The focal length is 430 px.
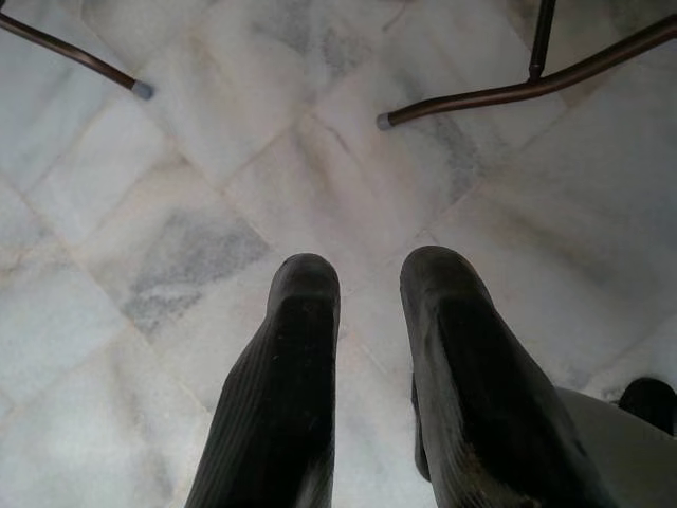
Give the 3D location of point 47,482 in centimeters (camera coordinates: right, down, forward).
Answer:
(-45.5, 35.7, 67.1)

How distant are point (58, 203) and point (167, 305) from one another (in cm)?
27.4

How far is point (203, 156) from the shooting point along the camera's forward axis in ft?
2.363

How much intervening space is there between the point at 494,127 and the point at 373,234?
25.3 cm

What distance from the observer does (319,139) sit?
27.72 inches

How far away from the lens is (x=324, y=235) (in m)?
0.676

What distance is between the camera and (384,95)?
705mm

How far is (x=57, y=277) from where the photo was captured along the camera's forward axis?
71.9 centimetres

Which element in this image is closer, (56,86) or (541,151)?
(541,151)

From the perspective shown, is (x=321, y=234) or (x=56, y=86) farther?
(x=56, y=86)

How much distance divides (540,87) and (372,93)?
0.269 metres

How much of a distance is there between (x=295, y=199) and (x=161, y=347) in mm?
313

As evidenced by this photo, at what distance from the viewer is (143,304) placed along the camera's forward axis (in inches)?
27.22

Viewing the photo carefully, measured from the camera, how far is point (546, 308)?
2.072 feet

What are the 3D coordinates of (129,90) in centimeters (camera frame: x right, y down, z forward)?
(-36.0, -27.3, 73.6)

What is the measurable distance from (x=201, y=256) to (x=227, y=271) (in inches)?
2.01

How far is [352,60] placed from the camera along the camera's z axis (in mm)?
720

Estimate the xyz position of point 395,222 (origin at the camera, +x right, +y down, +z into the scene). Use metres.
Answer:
(0.082, -0.044, 0.669)

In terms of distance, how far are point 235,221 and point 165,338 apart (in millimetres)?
212

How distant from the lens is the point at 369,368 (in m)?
0.637
